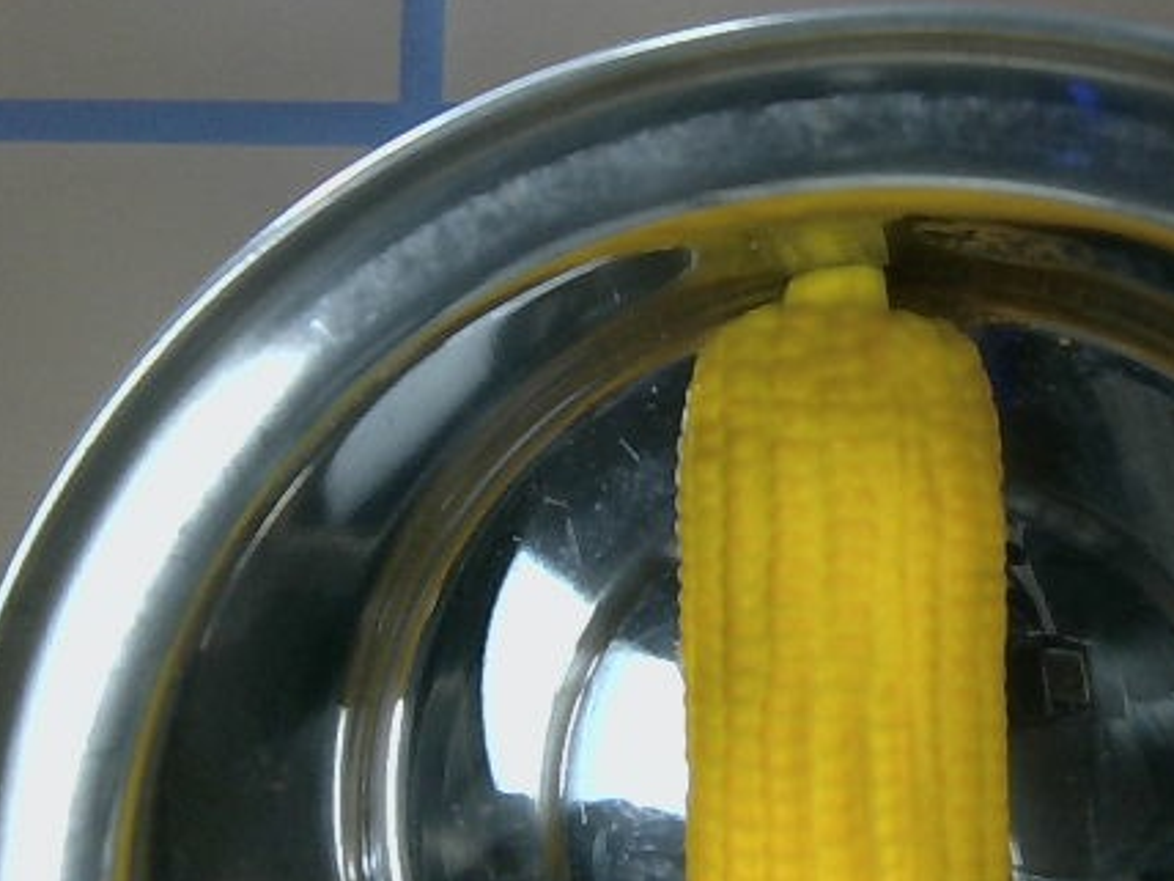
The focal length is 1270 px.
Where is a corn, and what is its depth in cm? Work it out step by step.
Pixel: (840, 454)
Endpoints: (687, 700), (1002, 695)
Span in the image = √((1002 − 687)² + (700 − 695)²) = 315 px
Real span ≈ 4.8 cm
Distance from the camera = focal length × real span ÷ span in the image = 1270 × 4.8 ÷ 315 = 19.4 cm
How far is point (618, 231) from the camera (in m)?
0.153
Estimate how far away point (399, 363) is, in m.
0.162
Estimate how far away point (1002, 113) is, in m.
0.143
